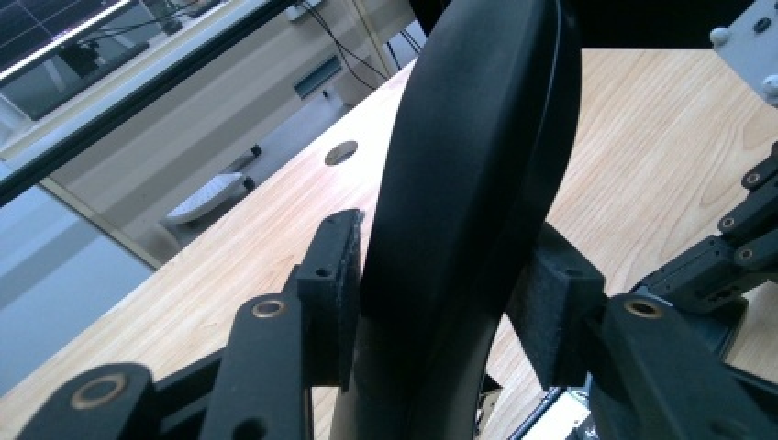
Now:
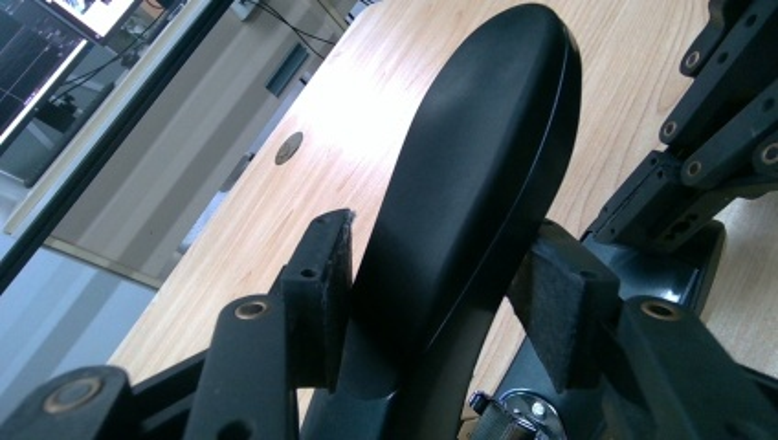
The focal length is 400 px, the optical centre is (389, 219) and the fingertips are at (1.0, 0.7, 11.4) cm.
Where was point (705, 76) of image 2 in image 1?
[762, 192]
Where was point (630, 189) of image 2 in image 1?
[688, 259]
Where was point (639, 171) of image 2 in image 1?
[698, 247]
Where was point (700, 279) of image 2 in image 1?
[729, 335]
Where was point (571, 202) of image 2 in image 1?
[621, 258]
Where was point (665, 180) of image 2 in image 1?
[720, 258]
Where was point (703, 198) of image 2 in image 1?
[747, 276]
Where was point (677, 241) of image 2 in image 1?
[716, 304]
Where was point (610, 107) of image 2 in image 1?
[660, 192]
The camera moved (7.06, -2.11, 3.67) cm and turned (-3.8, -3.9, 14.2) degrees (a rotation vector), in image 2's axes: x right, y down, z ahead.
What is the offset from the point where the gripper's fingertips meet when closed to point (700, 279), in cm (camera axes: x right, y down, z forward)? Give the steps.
Match in image 1: (729, 335)
Lens distortion: small
Corrected for the turn = (729, 335) rotated by (3.8, 3.9, -14.2) degrees = (791, 219)
Shift in x = 791 - 700 = 91 px
Pixels from centre = 791 - 389 = 402 px
Depth = (focal length · move right - pixels from centre · move ahead) / shift = (400 · 7.06 - 402 · 3.67) / 91 = (2824 - 1475.34) / 91 = 1348.66 / 91 = 14.8 cm
Right of the camera = (x - centre x) · depth / focal length = (700 - 389) · 14.8 / 400 = 11.5 cm
Down from the camera = (y - centre y) · depth / focal length = (279 - 219) · 14.8 / 400 = 2.2 cm
From the fingertips = (right, down, depth) - fingertips = (11.5, 2.2, 14.8) - (1.0, 0.7, 11.4) = (10.5, 1.5, 3.4) cm
Would the fingertips close on that exact spot? no
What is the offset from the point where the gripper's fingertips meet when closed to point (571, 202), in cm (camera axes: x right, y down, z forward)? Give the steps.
Match in image 1: (621, 258)
Lens distortion: small
Corrected for the turn = (621, 258) rotated by (3.8, 3.9, -14.2) degrees = (658, 169)
Shift in x = 658 - 571 = 87 px
Pixels from centre = 658 - 389 = 269 px
Depth = (focal length · move right - pixels from centre · move ahead) / shift = (400 · 7.06 - 269 · 3.67) / 87 = (2824 - 987.23) / 87 = 1836.77 / 87 = 21.1 cm
Right of the camera = (x - centre x) · depth / focal length = (571 - 389) · 21.1 / 400 = 9.6 cm
Down from the camera = (y - centre y) · depth / focal length = (202 - 219) · 21.1 / 400 = -0.9 cm
From the fingertips = (right, down, depth) - fingertips = (9.6, -0.9, 21.1) - (1.0, 0.7, 11.4) = (8.6, -1.6, 9.7) cm
Would the fingertips close on that exact spot? no
